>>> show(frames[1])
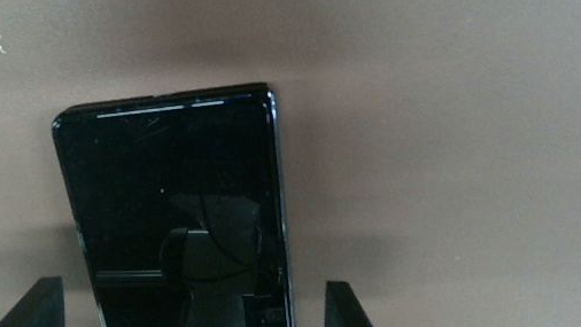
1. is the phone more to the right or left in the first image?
left
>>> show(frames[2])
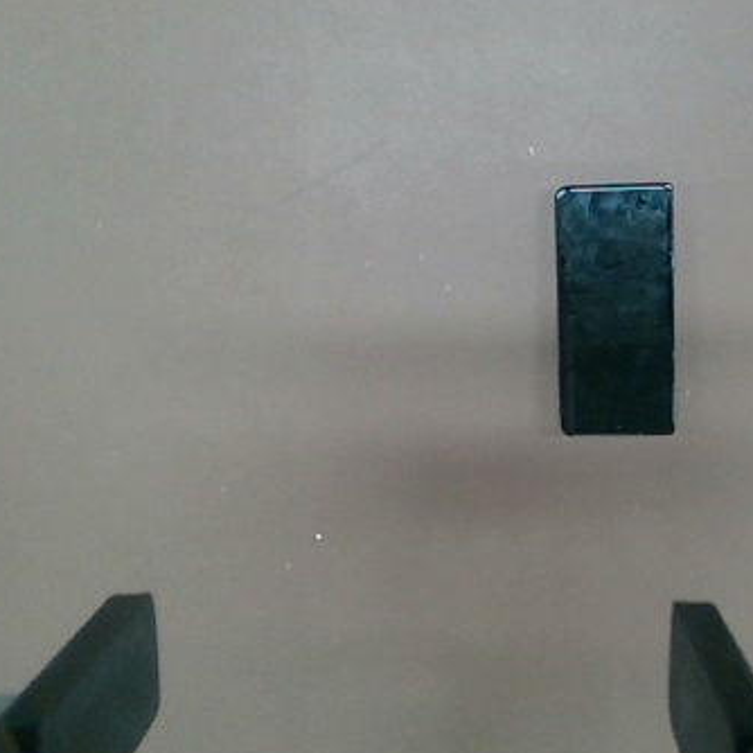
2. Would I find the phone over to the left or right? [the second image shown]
right
